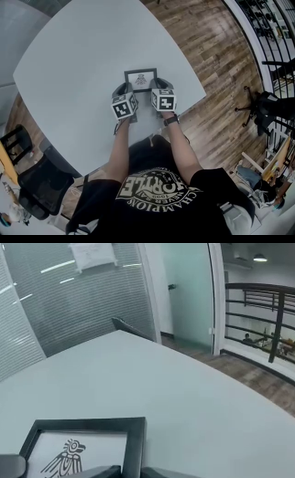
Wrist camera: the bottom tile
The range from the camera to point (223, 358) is 211.2 cm.
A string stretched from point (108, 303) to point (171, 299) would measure 175.9 cm.
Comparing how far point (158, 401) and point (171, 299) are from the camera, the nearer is point (158, 401).
